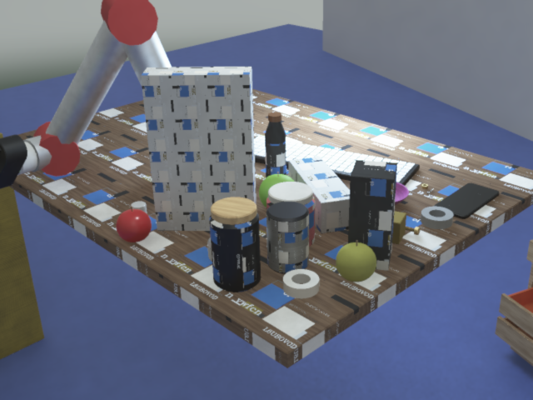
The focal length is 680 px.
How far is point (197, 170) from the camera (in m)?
1.29
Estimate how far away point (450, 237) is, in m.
1.30
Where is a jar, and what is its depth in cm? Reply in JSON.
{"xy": [235, 244], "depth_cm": 110.4}
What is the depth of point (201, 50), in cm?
648.8
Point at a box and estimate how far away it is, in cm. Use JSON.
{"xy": [198, 141], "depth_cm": 126.4}
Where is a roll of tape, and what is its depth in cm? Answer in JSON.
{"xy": [436, 217], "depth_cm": 133.4}
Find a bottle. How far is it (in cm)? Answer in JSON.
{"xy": [275, 146], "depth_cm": 151.3}
